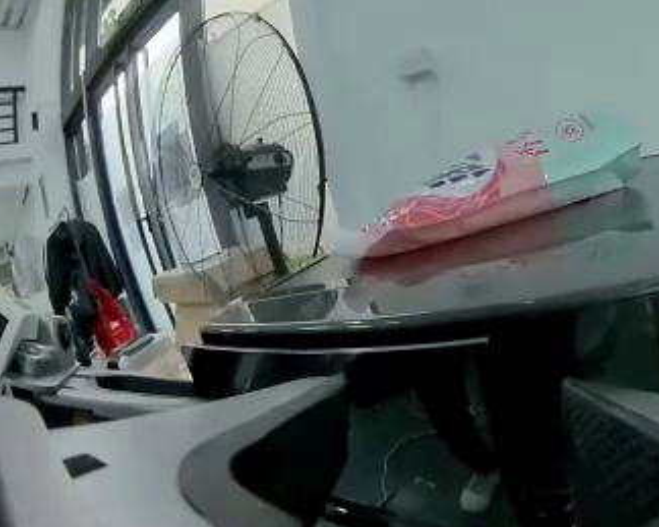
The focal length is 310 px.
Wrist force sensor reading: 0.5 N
(1) Compute the depth of the spot at (275, 365) in camera coordinates.
Solution: 13.7 centimetres
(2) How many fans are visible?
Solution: One
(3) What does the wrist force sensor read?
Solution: The wrist force sensor reads 0.5 N.
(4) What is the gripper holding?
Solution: Nothing
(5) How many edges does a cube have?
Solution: Twelve edges
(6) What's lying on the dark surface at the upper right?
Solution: A pink and green packet
